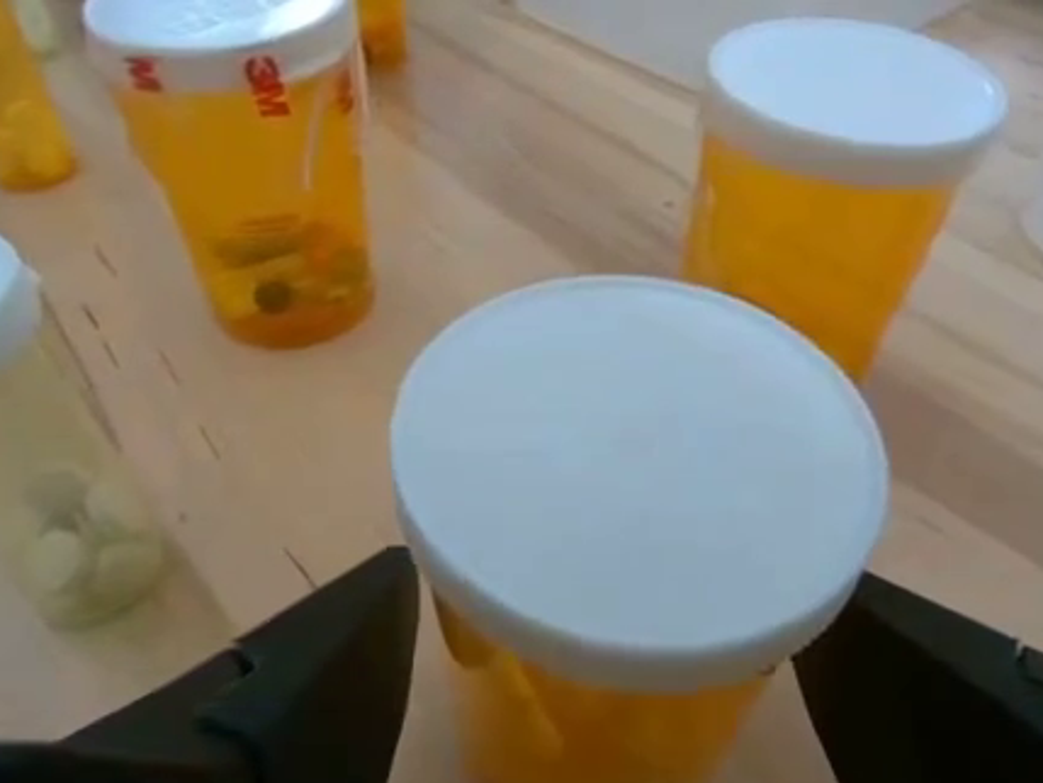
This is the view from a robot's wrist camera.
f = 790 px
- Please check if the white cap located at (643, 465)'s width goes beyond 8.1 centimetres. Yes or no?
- No.
